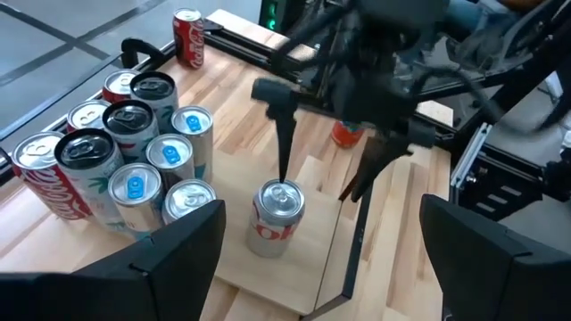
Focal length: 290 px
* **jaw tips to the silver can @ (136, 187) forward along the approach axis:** 183 mm
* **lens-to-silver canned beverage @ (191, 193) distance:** 330 mm
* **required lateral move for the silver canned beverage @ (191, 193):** Left
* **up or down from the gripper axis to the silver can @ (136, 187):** Down
